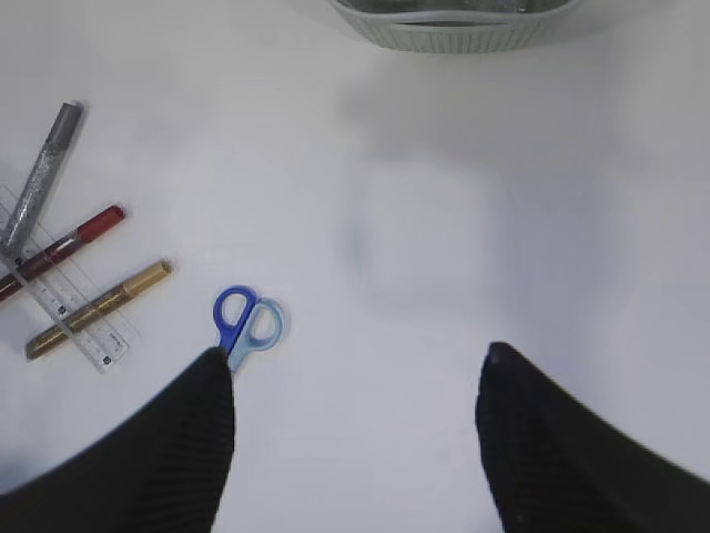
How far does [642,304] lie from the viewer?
13.36 inches

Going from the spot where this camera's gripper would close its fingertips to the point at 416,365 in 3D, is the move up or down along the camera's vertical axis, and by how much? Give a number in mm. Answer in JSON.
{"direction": "down", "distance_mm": 55}

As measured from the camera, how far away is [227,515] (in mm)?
387

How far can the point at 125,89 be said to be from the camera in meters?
0.406

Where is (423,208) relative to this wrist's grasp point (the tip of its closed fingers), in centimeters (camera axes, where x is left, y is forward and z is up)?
(-4.5, 24.3, 5.0)

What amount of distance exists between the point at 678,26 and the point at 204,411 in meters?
0.367

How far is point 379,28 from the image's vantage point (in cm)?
30.4

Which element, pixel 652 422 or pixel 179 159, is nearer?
pixel 652 422

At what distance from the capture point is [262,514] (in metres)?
0.383

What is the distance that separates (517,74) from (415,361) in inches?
7.84

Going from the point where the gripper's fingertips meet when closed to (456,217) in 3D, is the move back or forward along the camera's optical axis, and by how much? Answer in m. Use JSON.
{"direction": "forward", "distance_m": 0.239}

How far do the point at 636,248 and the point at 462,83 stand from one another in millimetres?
152

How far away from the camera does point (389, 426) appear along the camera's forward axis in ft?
1.205

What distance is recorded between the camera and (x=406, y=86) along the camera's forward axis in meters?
0.368

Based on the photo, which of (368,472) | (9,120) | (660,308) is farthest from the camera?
(9,120)

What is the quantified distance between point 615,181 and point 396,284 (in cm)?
15.2

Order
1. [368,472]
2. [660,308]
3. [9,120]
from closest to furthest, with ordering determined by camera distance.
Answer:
[660,308], [368,472], [9,120]

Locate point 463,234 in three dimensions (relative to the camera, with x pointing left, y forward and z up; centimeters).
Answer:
(-7.0, 36.0, 0.7)

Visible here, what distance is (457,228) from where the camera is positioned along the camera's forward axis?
14.18 inches

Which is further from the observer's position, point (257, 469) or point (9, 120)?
point (9, 120)

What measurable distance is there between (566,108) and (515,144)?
0.125 ft

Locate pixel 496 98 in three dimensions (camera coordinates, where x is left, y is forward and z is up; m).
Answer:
(-0.091, 0.357, 0.096)

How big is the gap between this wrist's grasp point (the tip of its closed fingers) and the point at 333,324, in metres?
0.256

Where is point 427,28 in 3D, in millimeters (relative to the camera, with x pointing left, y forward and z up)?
(-38, 295, 117)

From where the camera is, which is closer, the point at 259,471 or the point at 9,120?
the point at 259,471

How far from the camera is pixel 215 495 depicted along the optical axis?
106 millimetres

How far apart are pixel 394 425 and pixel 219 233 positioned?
0.181 metres
